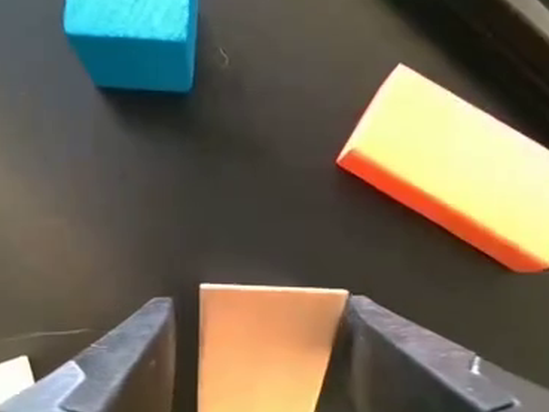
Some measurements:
**Is it untrue that the blue cube at pixel (128, 2) is not left of the orange block at pixel (433, 150)?**
Yes

**Which way should the gripper drift, left or right, to steer clear of the orange block at pixel (433, 150)?**
Left

**A vertical line starts at the photo's centre and slides sideways. To reach a side edge without ever crossing the blue cube at pixel (128, 2), which way should it slide, right or left?**
Right

